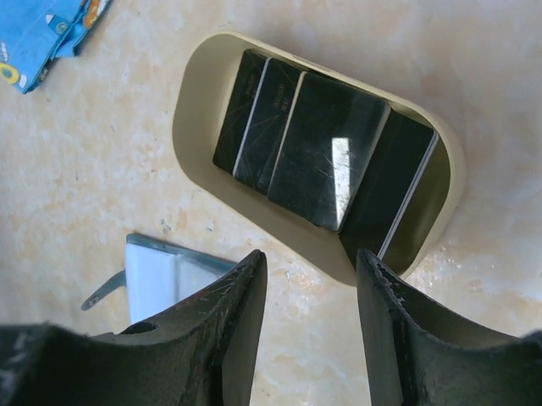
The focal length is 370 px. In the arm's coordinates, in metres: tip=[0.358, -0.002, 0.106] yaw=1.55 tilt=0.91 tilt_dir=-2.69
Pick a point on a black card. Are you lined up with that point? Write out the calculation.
Black card: pixel (340, 114)
Spot straight below the gripper: (378, 230)
Error right in the image ≈ -0.022 m
Error up in the image ≈ 0.068 m
Image right, in the arm's axes = (cos(yaw), sin(yaw)) = (cos(1.55), sin(1.55)) = (0.021, 1.000)
Image up, in the arm's axes = (-sin(yaw), cos(yaw)) = (-1.000, 0.021)
Move = error right * image right + error up * image up = -0.022 * (0.021, 1.000) + 0.068 * (-1.000, 0.021) = (-0.068, -0.021) m
Goal = tip + move = (0.358, -0.002) + (-0.068, -0.021) = (0.290, -0.023) m
Length of the move = sqrt((-0.068)^2 + (-0.021)^2) = 0.071 m
Lined up (within 0.02 m)? 0.071 >= 0.02, so no
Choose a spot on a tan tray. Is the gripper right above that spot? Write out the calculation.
Tan tray: pixel (209, 74)
Spot straight below the gripper: (378, 230)
Error right in the image ≈ -0.117 m
Error up in the image ≈ 0.101 m
Image right, in the arm's axes = (cos(yaw), sin(yaw)) = (cos(1.55), sin(1.55)) = (0.021, 1.000)
Image up, in the arm's axes = (-sin(yaw), cos(yaw)) = (-1.000, 0.021)
Move = error right * image right + error up * image up = -0.117 * (0.021, 1.000) + 0.101 * (-1.000, 0.021) = (-0.103, -0.115) m
Goal = tip + move = (0.358, -0.002) + (-0.103, -0.115) = (0.255, -0.117) m
Length of the move = sqrt((-0.103)^2 + (-0.115)^2) = 0.154 m
Lined up (within 0.02 m)? 0.154 >= 0.02, so no
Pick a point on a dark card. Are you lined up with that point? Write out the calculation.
Dark card: pixel (254, 162)
Spot straight below the gripper: (378, 230)
Error right in the image ≈ -0.087 m
Error up in the image ≈ 0.040 m
Image right, in the arm's axes = (cos(yaw), sin(yaw)) = (cos(1.55), sin(1.55)) = (0.021, 1.000)
Image up, in the arm's axes = (-sin(yaw), cos(yaw)) = (-1.000, 0.021)
Move = error right * image right + error up * image up = -0.087 * (0.021, 1.000) + 0.040 * (-1.000, 0.021) = (-0.042, -0.086) m
Goal = tip + move = (0.358, -0.002) + (-0.042, -0.086) = (0.316, -0.088) m
Length of the move = sqrt((-0.042)^2 + (-0.086)^2) = 0.096 m
Lined up (within 0.02 m)? 0.096 >= 0.02, so no
